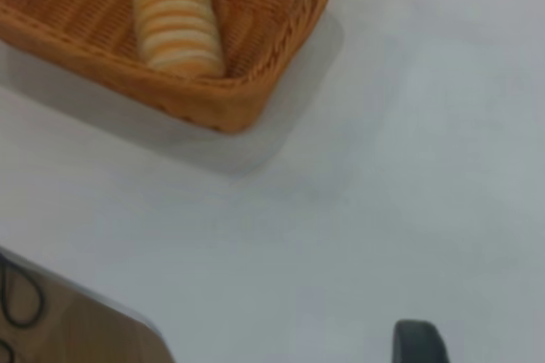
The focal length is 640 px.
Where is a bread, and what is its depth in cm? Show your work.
Position in the image: (176, 19)
Edge pixels: (135, 28), (214, 16)
Size in the image = √((214 - 135)² + (28 - 16)²) = 80 px
Real size ≈ 6.3 cm
Distance = focal length × real size / size in the image = 640 × 6.3 / 80 = 50.4 cm
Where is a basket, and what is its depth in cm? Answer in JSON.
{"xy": [213, 104], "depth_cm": 43.8}
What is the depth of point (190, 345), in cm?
42.5
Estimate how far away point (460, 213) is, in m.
0.488
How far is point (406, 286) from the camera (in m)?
0.455
